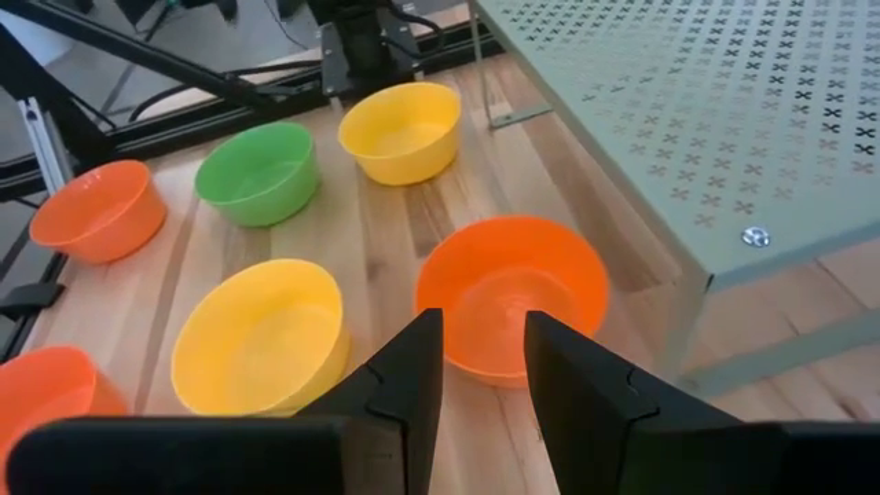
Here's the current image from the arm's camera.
Relative position in the image: is the yellow mini bowl at [399, 128] right or left of the orange bowl at [129, 212]? right
To reach the orange bowl at [129, 212] in this image, which way should the yellow mini bowl at [399, 128] go vertically? down
Would advancing the gripper 70 cm along its pointing direction leave the fingertips short of the point level with the orange bowl at [129, 212]? Return a boolean. false
